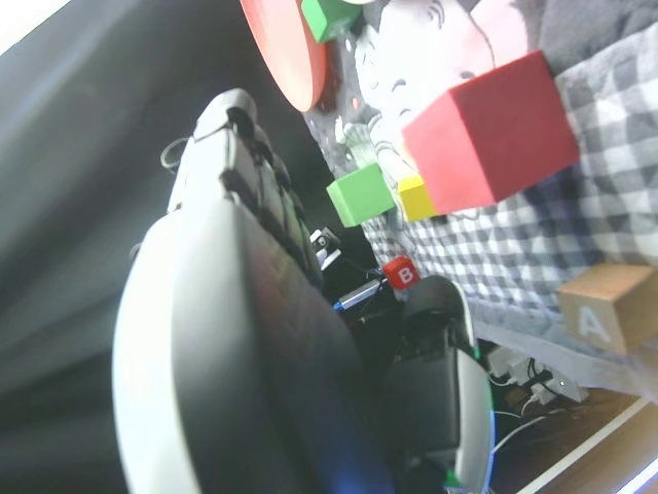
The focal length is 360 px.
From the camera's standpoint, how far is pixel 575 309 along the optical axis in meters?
0.156

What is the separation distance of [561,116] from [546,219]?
5.5cm

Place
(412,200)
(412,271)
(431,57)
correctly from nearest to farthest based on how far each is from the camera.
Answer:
(431,57)
(412,200)
(412,271)

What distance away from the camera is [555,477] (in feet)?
1.417

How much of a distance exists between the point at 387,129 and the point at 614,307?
0.655 ft

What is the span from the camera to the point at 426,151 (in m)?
0.163

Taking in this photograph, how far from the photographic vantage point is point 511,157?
136 mm

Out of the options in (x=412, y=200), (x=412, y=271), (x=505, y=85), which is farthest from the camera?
(x=412, y=271)

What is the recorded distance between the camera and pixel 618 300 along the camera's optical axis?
0.136m

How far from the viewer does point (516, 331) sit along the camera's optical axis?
10.12 inches

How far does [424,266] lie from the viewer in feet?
1.181

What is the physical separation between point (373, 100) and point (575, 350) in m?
0.220

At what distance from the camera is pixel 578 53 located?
0.125 metres

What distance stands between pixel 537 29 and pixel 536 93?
24 mm

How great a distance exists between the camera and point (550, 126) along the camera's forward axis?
13.8 centimetres

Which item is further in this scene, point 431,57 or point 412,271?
point 412,271

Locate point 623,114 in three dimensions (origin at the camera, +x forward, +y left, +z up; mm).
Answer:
(122, -102, 59)

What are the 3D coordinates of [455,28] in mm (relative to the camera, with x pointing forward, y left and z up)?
(163, -56, 120)

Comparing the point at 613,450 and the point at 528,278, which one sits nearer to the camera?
the point at 528,278

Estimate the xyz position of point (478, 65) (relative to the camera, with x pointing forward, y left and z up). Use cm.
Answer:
(16.4, -6.7, 10.2)

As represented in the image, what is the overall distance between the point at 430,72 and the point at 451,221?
0.344 ft

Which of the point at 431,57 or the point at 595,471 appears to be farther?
the point at 595,471

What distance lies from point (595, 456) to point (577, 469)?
0.033 m
